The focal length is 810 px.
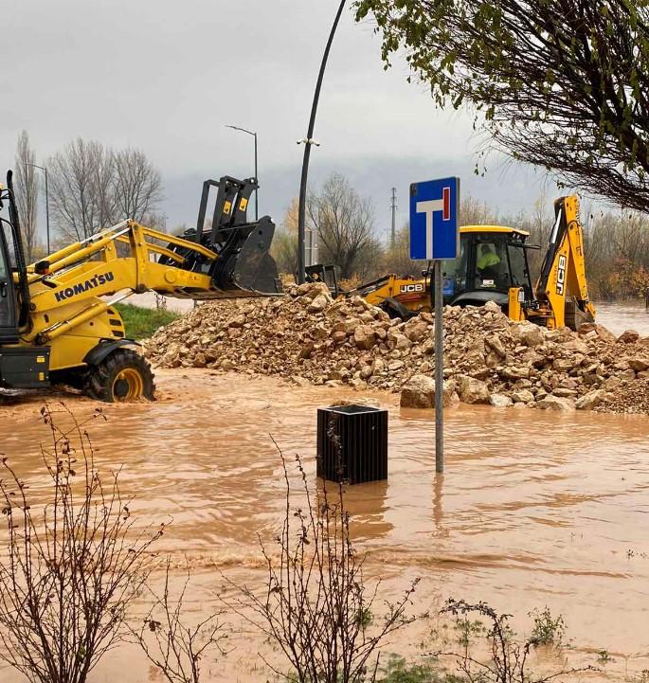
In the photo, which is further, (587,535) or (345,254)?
(345,254)

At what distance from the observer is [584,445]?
1056 cm

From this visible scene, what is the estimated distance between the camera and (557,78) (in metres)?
5.05

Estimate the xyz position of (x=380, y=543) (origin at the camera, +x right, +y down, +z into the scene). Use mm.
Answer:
(425, 1536, 6191)

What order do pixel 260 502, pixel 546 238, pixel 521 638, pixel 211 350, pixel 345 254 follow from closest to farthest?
pixel 521 638 < pixel 260 502 < pixel 211 350 < pixel 345 254 < pixel 546 238

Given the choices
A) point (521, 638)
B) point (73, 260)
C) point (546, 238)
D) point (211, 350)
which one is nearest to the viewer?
point (521, 638)

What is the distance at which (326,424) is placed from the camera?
8.12m

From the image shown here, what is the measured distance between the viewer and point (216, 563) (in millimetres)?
5605

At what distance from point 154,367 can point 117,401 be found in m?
7.34

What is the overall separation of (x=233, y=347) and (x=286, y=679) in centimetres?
1660

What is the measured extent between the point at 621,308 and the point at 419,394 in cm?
4021

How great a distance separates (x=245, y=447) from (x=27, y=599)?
680 centimetres

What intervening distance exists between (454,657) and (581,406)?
10518 mm

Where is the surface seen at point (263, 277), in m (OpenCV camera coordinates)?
(-1.05, -1.11, 14.05)

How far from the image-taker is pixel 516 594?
5.11 meters

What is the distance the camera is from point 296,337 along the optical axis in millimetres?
19422

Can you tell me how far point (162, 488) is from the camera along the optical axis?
7.89 m

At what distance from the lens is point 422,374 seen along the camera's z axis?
15.9m

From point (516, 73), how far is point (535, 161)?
110 centimetres

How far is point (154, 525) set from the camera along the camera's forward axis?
657 centimetres

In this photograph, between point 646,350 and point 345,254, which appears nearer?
point 646,350

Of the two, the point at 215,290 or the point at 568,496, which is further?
the point at 215,290

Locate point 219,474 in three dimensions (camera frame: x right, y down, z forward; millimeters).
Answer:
(-1108, 1397, 8570)
